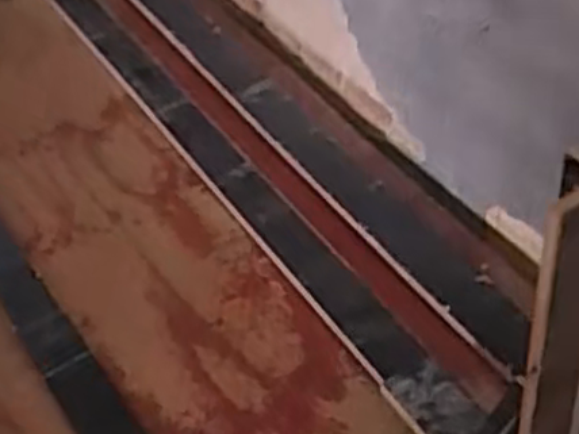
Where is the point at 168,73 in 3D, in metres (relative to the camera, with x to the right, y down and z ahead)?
(-0.178, -0.210, 1.430)

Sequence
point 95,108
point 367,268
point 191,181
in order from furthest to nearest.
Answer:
point 95,108, point 191,181, point 367,268

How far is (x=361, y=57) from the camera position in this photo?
131.9 cm

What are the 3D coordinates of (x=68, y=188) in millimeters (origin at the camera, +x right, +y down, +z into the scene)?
(-287, -37, 1256)

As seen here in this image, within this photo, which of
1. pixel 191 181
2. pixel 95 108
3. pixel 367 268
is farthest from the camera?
pixel 95 108

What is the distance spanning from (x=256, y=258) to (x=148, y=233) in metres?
0.147

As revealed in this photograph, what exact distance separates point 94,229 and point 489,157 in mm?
489

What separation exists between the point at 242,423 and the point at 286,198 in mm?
330

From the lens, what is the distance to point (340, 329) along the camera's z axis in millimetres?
1065

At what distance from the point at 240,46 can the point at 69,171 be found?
362 millimetres

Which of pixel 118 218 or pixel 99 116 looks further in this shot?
pixel 99 116

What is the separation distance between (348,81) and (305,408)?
54.3 centimetres

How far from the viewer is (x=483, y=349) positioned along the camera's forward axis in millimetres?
1036

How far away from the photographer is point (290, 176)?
1.267 meters

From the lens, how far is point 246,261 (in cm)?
115.0

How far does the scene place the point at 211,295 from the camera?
112.6 cm

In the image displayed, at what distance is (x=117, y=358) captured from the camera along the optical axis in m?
1.050

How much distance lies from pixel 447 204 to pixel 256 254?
25.1 cm

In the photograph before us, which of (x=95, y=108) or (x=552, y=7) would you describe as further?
(x=95, y=108)

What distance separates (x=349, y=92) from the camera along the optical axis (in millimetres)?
1362

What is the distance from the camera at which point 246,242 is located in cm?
116.6

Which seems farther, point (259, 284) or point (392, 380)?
point (259, 284)

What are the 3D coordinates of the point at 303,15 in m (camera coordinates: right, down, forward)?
(0.020, -0.288, 1.395)
